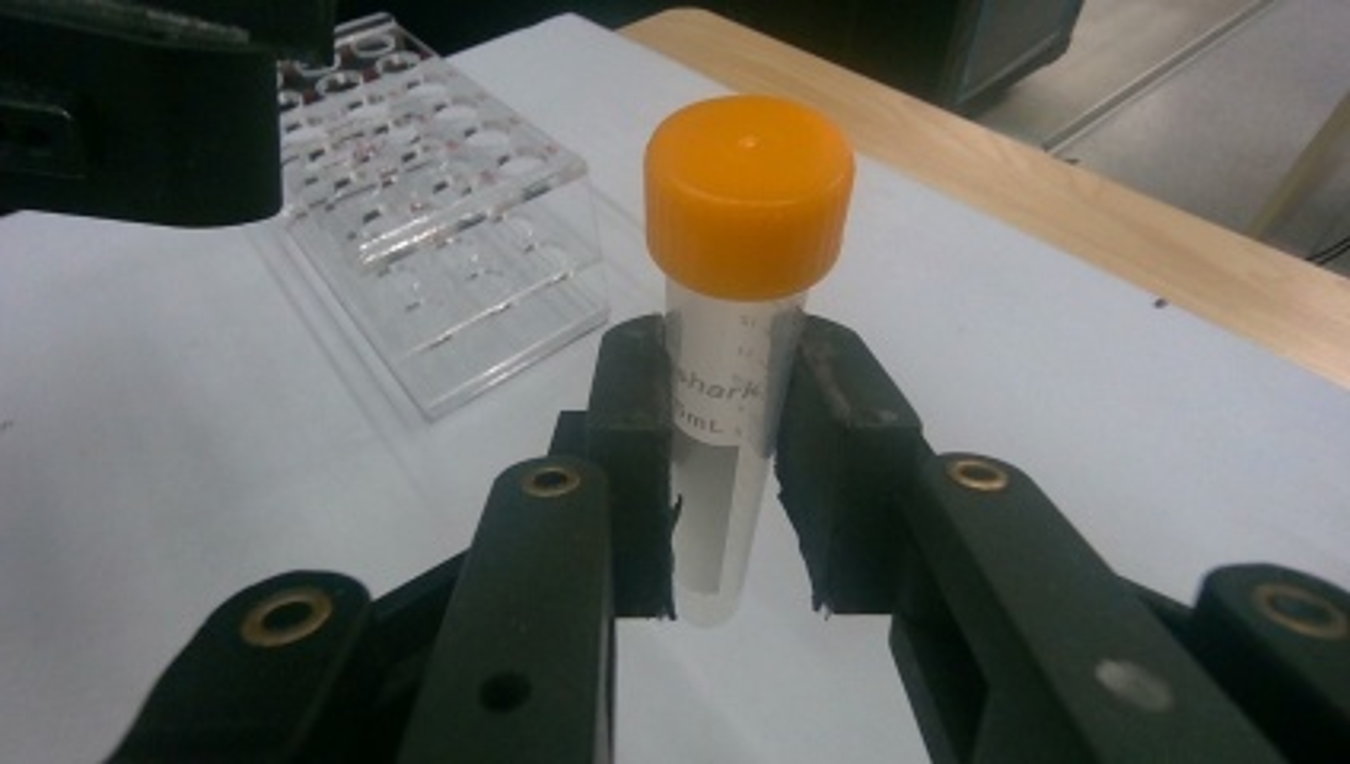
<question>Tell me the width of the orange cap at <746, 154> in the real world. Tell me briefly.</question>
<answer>About 0.018 meters.</answer>
